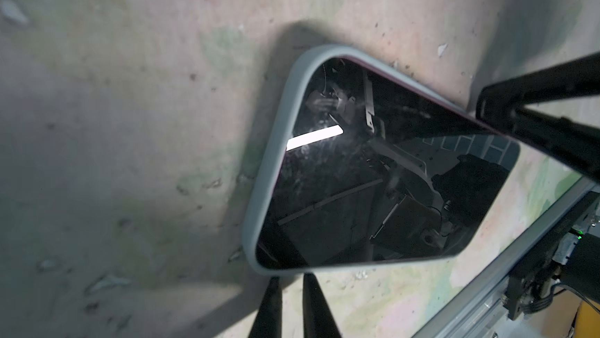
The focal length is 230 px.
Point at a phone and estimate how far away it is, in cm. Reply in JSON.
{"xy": [384, 172], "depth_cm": 9.9}
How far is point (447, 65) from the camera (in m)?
0.110
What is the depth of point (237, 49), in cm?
6.6
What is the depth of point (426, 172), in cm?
11.2
